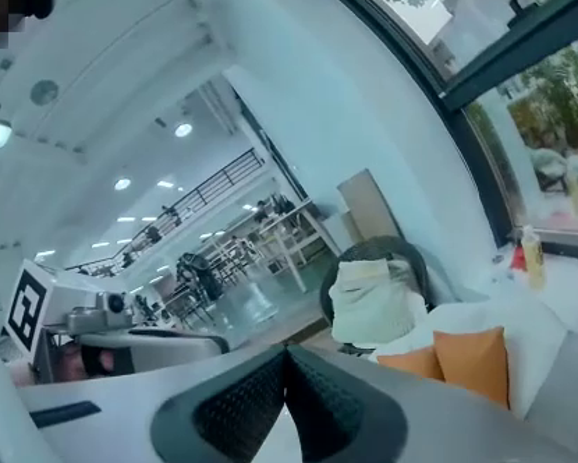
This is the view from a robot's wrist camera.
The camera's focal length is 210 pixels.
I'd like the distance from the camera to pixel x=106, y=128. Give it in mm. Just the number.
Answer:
1708
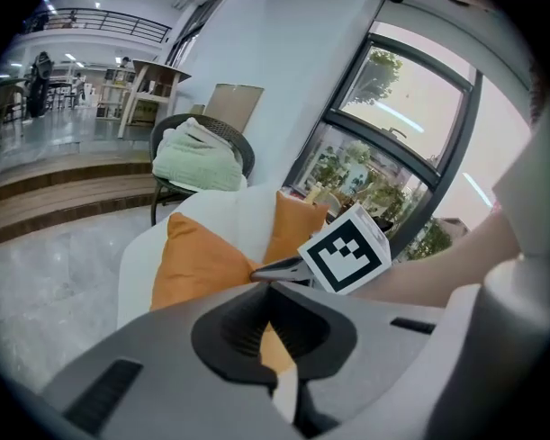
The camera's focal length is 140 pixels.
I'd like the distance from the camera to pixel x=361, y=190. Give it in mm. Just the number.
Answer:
905
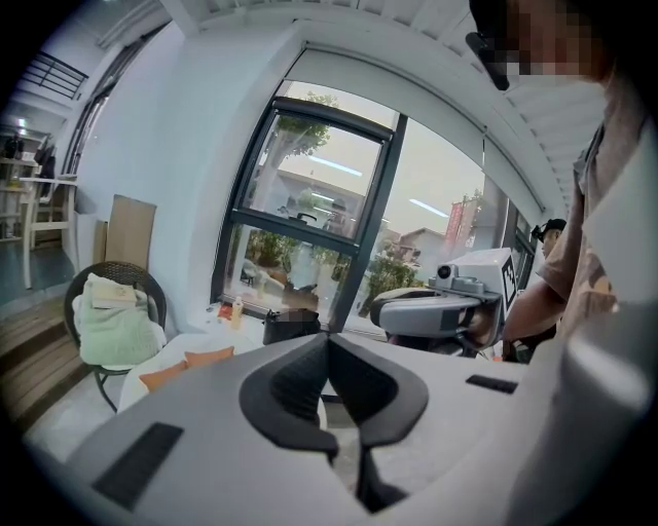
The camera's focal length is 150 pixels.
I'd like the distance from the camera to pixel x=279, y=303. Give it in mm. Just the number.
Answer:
1140
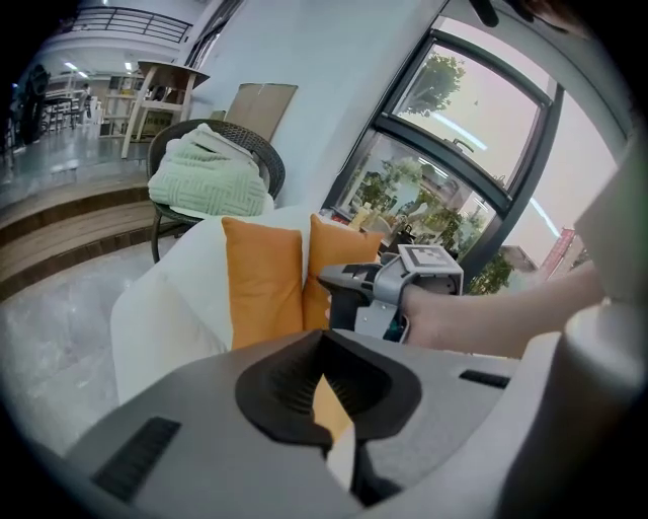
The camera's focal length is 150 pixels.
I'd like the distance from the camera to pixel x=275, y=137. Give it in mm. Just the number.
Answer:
702
